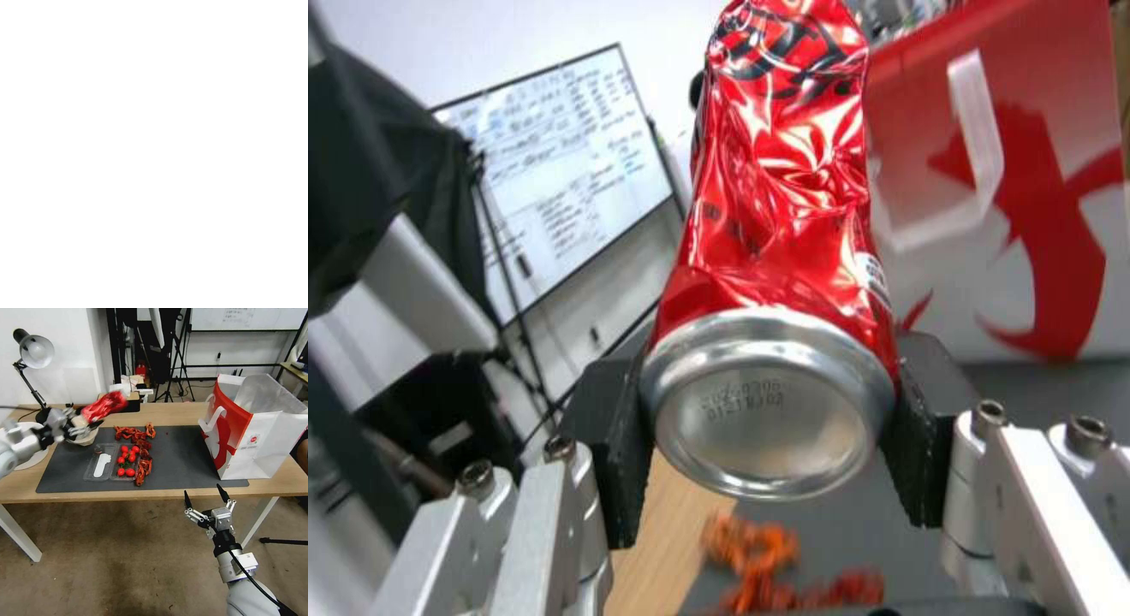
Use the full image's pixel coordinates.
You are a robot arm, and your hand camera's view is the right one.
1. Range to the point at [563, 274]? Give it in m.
That's 2.491 metres.
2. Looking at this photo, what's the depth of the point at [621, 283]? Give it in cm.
About 309.1 centimetres from the camera.
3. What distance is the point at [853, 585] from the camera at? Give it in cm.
The camera is 34.3 centimetres from the point at [853, 585].
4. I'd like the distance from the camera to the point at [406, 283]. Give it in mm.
Roughly 974 millimetres from the viewpoint.
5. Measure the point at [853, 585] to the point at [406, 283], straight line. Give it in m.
About 1.071 metres, straight-line.
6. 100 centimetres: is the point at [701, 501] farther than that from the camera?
No.
